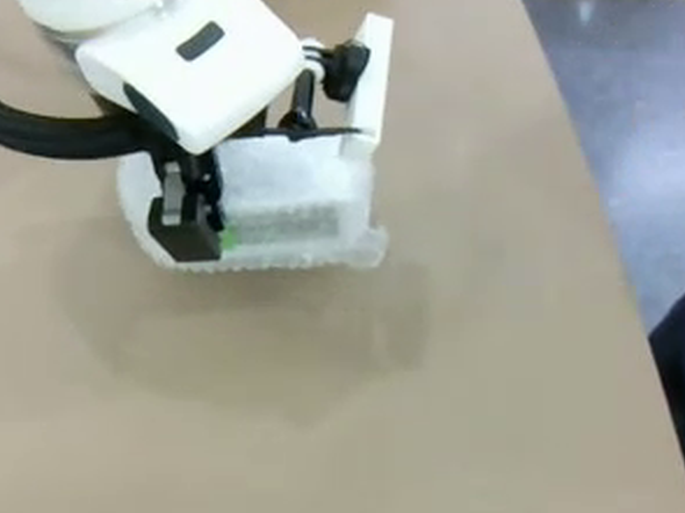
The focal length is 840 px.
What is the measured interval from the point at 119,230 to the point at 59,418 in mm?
151

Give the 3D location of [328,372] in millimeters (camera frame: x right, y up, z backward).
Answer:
(-9, -73, -532)

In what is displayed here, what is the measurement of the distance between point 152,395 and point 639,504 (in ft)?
1.029

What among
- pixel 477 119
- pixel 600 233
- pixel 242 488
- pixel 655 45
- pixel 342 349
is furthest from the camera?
pixel 655 45

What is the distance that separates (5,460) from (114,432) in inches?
2.94

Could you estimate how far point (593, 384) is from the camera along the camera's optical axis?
0.527m

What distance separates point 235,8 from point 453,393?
28.5cm

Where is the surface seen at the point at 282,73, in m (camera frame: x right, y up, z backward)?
(-0.024, 0.077, -0.349)

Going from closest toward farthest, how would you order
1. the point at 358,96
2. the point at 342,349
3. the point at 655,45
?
the point at 358,96 < the point at 342,349 < the point at 655,45

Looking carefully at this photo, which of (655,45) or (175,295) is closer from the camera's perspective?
(175,295)

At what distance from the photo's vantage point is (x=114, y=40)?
1.091ft

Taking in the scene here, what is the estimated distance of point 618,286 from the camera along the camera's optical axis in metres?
0.568

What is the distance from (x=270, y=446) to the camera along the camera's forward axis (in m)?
0.504

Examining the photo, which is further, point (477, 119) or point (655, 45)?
point (655, 45)

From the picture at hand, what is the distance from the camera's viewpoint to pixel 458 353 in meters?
0.540

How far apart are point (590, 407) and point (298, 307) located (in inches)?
7.96

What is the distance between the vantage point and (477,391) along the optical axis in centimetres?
52.4

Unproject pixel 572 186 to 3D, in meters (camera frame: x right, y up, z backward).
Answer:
(0.172, 0.054, -0.620)

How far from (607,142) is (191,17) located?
5.604 feet

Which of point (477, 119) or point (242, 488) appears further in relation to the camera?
point (477, 119)

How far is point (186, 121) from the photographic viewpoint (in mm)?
334

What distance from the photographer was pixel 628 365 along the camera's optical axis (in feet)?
1.751

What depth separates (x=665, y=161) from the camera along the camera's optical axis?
1876 millimetres
